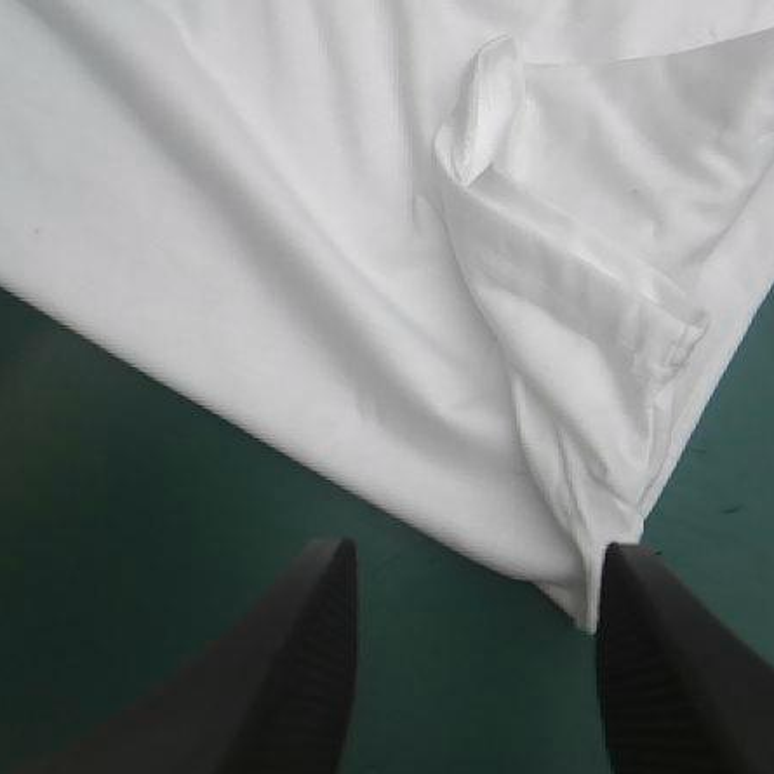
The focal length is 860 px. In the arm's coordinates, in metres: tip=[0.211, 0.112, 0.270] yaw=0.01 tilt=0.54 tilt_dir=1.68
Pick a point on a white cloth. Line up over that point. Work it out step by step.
White cloth: pixel (460, 247)
Spot straight below the gripper: (499, 558)
Error right in the image ≈ -0.016 m
Error up in the image ≈ 0.110 m
Image right, in the arm's axes = (cos(yaw), sin(yaw)) = (cos(0.01), sin(0.01)) = (1.000, 0.010)
Image up, in the arm's axes = (-sin(yaw), cos(yaw)) = (-0.010, 1.000)
Move = error right * image right + error up * image up = -0.016 * (1.000, 0.010) + 0.110 * (-0.010, 1.000) = (-0.017, 0.110) m
New position = tip + move = (0.211, 0.112) + (-0.017, 0.110) = (0.194, 0.222) m
Length of the move = sqrt((-0.017)^2 + 0.110^2) = 0.111 m
Lined up before the move (within 0.02 m)? 0.111 >= 0.02, so no
